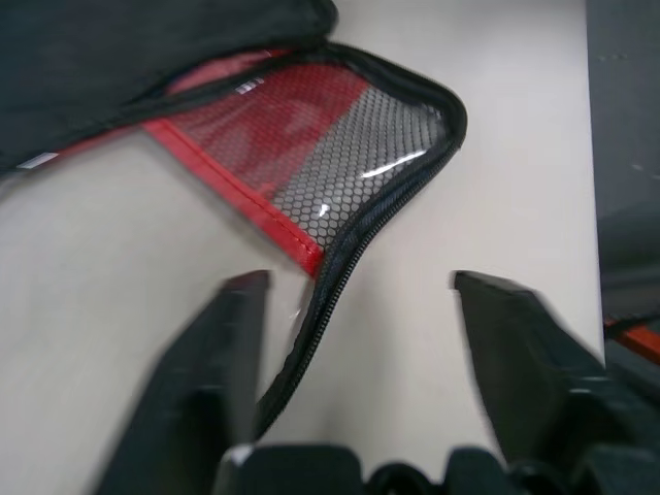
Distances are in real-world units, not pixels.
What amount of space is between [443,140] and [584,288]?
0.093 meters

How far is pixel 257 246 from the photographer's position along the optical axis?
0.582 ft

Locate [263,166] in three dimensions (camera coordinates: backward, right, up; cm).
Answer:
(-19.9, -3.3, 4.1)

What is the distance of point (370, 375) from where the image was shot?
0.478 feet

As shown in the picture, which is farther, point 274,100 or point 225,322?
point 274,100

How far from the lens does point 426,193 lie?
7.44 inches

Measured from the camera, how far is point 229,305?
0.079 metres

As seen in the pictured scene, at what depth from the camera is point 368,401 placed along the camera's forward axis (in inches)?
5.57

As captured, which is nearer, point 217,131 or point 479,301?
point 479,301

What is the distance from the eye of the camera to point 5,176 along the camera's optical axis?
20.1 cm

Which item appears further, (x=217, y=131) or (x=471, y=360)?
(x=217, y=131)

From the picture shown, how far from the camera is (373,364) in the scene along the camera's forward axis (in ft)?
0.485

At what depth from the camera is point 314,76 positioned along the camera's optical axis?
23.4 cm

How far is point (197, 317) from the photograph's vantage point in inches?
3.03

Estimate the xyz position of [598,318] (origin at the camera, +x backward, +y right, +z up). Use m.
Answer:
(-0.160, 0.106, -0.027)

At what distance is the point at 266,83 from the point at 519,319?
0.666ft

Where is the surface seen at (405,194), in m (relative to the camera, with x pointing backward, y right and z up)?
(-0.184, 0.033, 0.025)

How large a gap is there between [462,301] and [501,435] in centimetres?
3.6

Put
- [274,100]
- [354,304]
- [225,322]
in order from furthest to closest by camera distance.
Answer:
[274,100], [354,304], [225,322]

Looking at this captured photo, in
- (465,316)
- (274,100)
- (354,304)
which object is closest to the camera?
(465,316)

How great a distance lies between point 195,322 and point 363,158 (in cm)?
14.3

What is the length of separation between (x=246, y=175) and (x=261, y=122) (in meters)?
0.037

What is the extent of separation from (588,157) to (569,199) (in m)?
0.030
